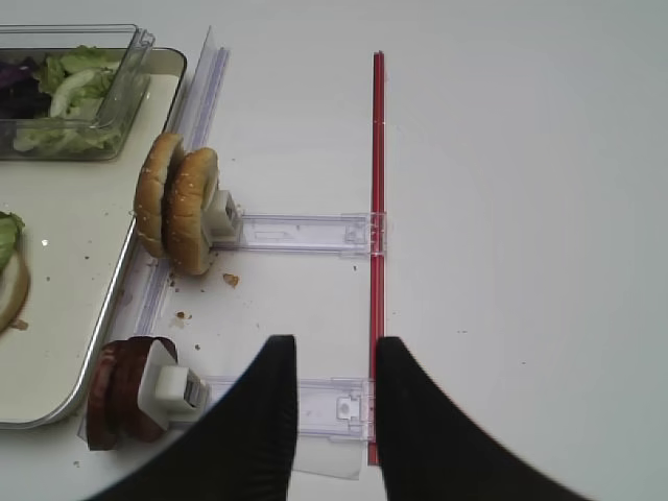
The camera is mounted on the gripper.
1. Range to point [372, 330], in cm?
Roughly 35.7 cm from the viewpoint.
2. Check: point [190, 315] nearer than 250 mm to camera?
no
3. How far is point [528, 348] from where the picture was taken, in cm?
Somewhere near 34.8 cm.
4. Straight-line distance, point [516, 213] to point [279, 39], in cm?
Roughly 31.7 cm.
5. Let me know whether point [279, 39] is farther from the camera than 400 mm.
yes
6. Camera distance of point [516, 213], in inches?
Close to 16.2 in.
